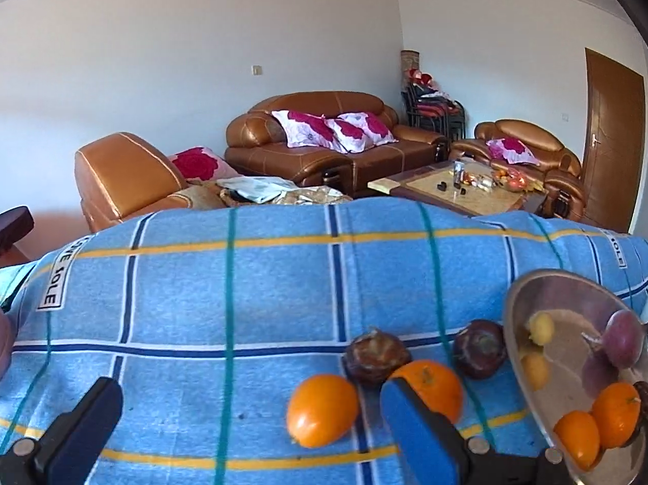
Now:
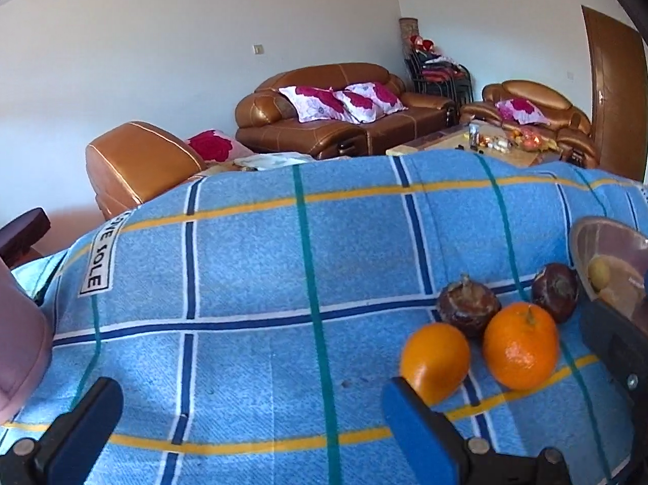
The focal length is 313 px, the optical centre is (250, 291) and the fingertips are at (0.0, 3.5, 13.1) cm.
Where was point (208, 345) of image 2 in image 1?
[134, 367]
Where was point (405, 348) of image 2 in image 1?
[294, 394]
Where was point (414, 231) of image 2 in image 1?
[335, 280]
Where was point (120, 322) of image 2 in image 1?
[67, 338]
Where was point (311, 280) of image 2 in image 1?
[230, 319]
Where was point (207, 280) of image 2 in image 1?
[141, 310]
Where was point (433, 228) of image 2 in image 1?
[355, 278]
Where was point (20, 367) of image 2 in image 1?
out of view
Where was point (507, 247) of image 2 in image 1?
[435, 300]
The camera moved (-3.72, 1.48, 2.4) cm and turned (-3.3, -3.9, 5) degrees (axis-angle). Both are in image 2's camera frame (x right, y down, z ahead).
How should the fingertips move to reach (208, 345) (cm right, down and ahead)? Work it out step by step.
Match in image 1: (134, 367)
Lens distortion: too large to triangulate
Depth by eye ≈ 18.7 cm
Right of the camera = (x - centre x) · depth / focal length = (208 - 250) · 18.7 / 313 = -2.5 cm
Down from the camera = (y - centre y) · depth / focal length = (345 - 291) · 18.7 / 313 = 3.2 cm
Offset = (right, down, depth) - fingertips = (-2.5, 3.2, 18.7) - (0.0, 3.5, 13.1) = (-2.5, -0.3, 5.6) cm
Between the fingers? no
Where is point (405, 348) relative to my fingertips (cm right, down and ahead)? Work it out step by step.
Match in image 1: (294, 394)
Lens distortion: too large to triangulate
Depth by eye ≈ 13.6 cm
Right of the camera ≈ 7.5 cm
Down from the camera ≈ 2.8 cm
Offset = (right, down, depth) - fingertips = (7.5, 2.8, 13.6) - (0.0, 3.5, 13.1) = (7.5, -0.7, 0.5) cm
Between the fingers? no
